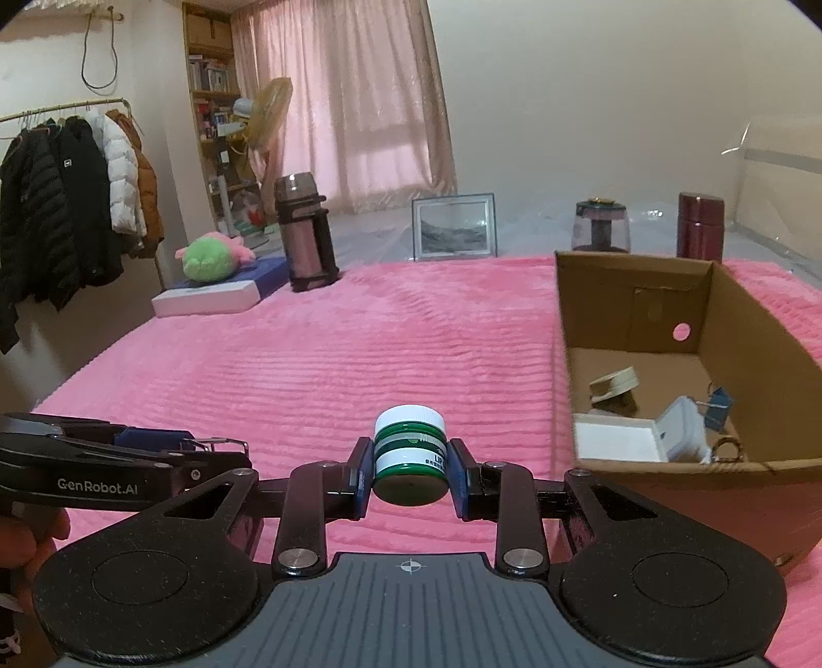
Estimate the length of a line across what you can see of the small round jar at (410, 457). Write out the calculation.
Real span: about 3.8 cm
Opposite edges: (410, 405), (410, 506)
Apparent span = 506 - 405 = 101 px
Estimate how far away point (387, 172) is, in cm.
214.2
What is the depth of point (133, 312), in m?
1.52
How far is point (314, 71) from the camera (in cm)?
189.2
